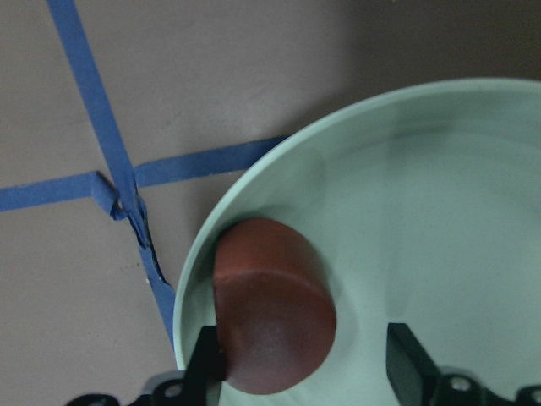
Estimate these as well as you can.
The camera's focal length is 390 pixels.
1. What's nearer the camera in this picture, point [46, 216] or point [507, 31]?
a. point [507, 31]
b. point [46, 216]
a
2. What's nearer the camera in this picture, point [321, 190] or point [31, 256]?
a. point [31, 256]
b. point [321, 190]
b
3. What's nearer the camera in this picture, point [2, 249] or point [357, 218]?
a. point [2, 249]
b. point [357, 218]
b
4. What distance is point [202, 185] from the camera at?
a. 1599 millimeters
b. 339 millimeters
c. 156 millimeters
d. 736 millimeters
c
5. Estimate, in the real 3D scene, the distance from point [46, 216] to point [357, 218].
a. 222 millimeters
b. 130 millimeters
b
